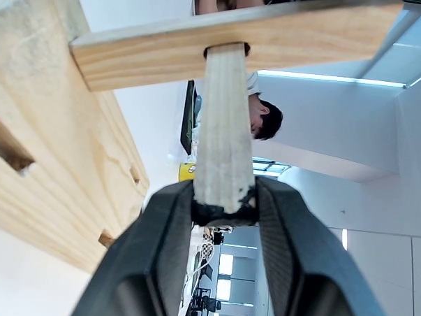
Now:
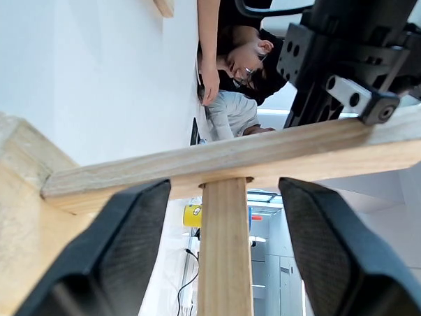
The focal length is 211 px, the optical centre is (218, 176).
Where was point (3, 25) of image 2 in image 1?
out of view
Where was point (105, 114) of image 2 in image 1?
hidden
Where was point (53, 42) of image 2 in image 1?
out of view
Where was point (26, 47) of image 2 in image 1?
out of view
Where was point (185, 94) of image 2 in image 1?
hidden
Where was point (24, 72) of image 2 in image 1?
out of view
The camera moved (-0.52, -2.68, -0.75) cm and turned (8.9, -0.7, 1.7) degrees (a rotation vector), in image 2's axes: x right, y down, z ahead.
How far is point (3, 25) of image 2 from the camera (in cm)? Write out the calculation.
Match in image 1: out of view, so can't triangulate
Depth by eye ≈ 10.9 cm
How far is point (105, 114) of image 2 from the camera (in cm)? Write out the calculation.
Match in image 1: hidden, so can't triangulate
Depth by eye ≈ 21.3 cm
